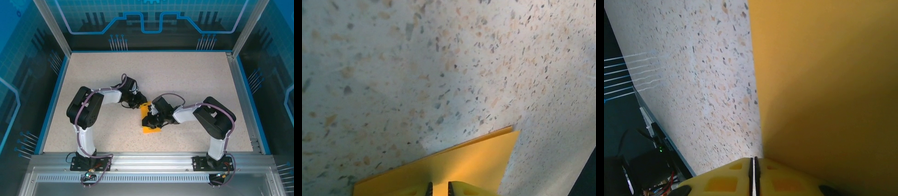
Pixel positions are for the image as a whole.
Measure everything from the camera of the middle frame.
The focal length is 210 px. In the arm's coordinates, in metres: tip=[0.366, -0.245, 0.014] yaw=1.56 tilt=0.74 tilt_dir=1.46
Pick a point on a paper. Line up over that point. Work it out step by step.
Paper: pixel (474, 160)
Where the gripper would land: (434, 186)
Error right in the picture ≈ 0.027 m
Error up in the picture ≈ -0.001 m
Picture right, in the arm's axes = (cos(yaw), sin(yaw)) = (cos(1.56), sin(1.56)) = (0.011, 1.000)
Picture up, in the arm's axes = (-sin(yaw), cos(yaw)) = (-1.000, 0.011)
Move = error right * picture right + error up * picture up = 0.027 * (0.011, 1.000) + (-0.001) * (-1.000, 0.011) = (0.001, 0.027) m
Goal = tip + move = (0.366, -0.245) + (0.001, 0.027) = (0.367, -0.218) m
Length of the move = sqrt(0.001^2 + 0.027^2) = 0.027 m
Lined up before the move (within 0.02 m)? 0.027 >= 0.02, so no
